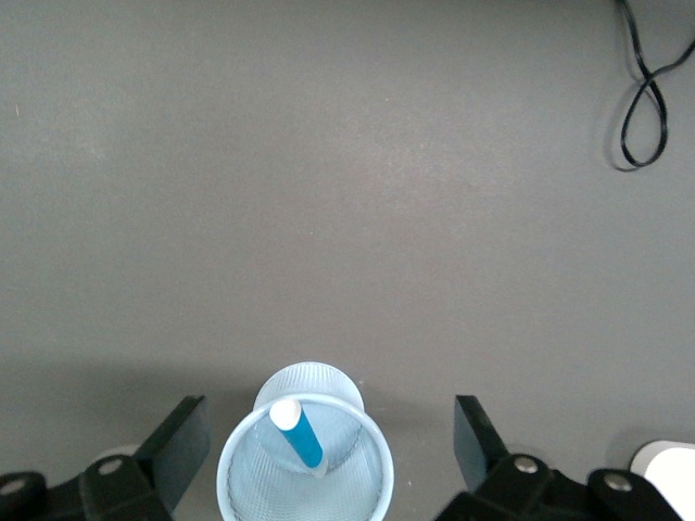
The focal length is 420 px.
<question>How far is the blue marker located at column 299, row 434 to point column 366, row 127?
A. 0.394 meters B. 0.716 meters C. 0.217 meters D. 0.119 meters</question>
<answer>C</answer>
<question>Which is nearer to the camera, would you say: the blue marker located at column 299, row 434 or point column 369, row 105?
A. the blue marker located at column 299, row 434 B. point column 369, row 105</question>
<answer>A</answer>
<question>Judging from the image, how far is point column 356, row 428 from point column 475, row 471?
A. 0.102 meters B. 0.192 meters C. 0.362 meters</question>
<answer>B</answer>
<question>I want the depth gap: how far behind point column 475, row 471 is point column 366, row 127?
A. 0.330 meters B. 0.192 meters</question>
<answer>B</answer>
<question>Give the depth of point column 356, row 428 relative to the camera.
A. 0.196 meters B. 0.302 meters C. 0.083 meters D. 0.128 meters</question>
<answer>B</answer>
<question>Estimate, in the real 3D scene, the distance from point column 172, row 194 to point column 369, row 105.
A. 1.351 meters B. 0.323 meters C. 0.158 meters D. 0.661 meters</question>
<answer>C</answer>
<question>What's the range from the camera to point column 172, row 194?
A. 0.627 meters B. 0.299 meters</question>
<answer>B</answer>
